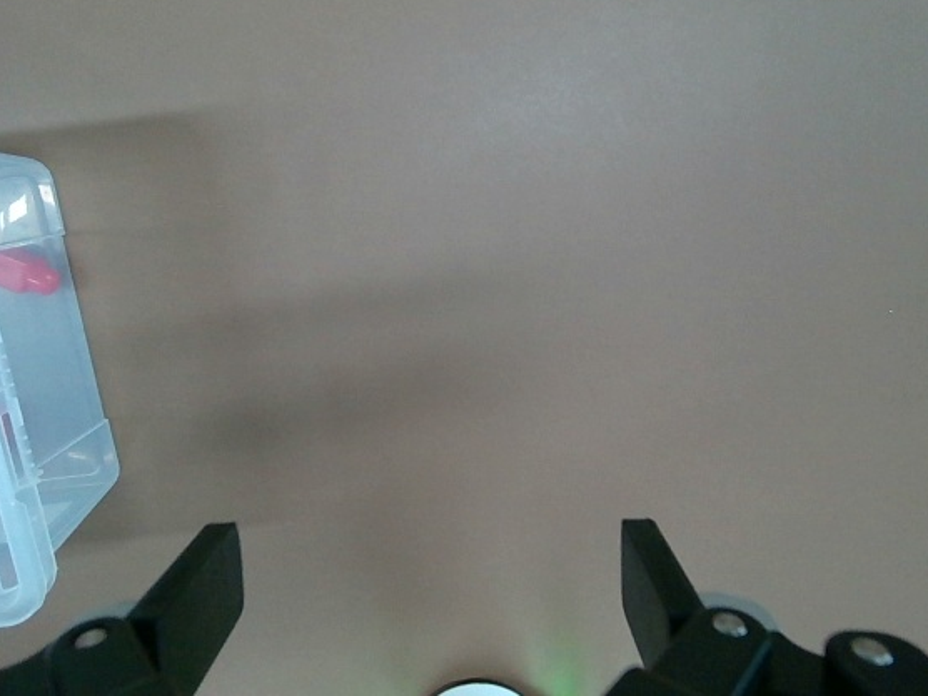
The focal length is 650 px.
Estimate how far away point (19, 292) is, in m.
0.56
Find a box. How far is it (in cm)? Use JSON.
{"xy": [27, 461], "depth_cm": 49.4}
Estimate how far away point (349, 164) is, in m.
0.61
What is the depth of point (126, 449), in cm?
65.8
